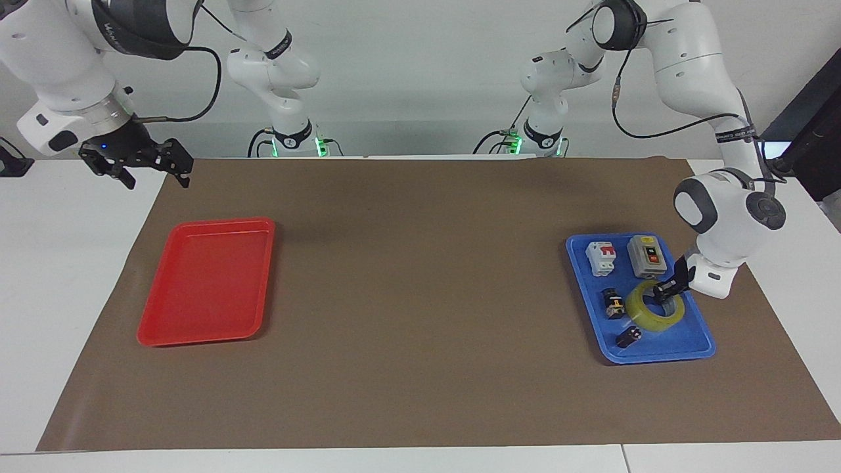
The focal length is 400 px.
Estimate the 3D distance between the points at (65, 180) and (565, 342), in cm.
143.5
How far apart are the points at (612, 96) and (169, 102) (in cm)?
195.4
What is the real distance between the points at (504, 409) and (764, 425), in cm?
53.2
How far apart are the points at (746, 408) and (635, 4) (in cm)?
84.9
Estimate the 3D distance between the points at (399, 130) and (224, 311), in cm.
126.9
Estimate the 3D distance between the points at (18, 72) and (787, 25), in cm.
231.5
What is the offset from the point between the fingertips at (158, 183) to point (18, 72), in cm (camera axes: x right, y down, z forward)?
0.4, -9.3, -25.4
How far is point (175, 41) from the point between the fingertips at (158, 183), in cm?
28.9
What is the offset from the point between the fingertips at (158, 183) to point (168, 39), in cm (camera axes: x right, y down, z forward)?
14.2, -15.7, -20.0
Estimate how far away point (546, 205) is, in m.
1.142
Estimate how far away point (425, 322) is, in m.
0.932
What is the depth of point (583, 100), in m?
1.843
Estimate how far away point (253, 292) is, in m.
0.960
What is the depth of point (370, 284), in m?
0.989
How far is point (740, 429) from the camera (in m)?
0.816
